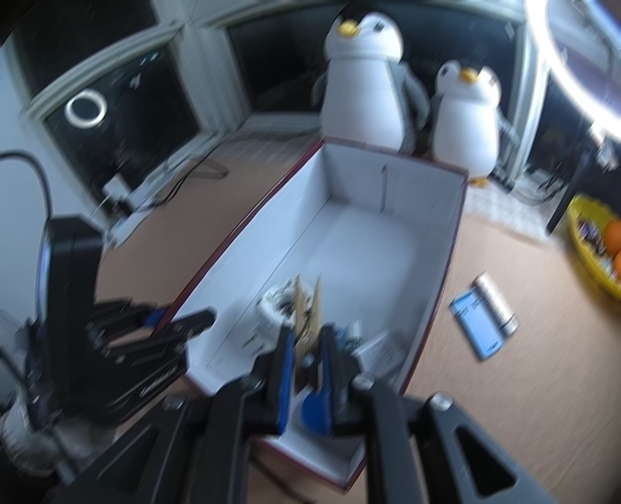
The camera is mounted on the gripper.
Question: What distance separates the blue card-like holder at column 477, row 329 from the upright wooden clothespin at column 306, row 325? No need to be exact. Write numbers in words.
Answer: two hundred twenty-two millimetres

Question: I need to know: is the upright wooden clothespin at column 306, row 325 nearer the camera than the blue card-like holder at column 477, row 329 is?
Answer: yes

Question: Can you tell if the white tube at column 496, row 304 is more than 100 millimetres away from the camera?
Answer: yes

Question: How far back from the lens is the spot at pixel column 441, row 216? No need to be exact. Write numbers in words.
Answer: three hundred two millimetres

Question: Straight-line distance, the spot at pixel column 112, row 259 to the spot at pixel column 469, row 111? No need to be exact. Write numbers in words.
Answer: six hundred ninety-eight millimetres

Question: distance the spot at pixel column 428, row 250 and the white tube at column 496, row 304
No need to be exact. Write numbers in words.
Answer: one hundred thirteen millimetres

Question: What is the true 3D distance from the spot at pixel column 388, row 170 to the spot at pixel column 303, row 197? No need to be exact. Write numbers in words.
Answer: one hundred fourteen millimetres

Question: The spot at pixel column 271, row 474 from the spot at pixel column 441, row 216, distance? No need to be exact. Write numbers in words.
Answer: three hundred sixty-one millimetres

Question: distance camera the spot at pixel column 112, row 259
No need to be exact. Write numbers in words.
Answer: four hundred three millimetres

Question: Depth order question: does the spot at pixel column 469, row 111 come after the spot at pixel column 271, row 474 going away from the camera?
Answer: yes

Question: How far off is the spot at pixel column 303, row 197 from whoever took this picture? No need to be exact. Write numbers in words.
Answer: three hundred twenty-one millimetres

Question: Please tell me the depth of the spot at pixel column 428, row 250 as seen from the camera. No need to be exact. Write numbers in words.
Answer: three hundred one millimetres

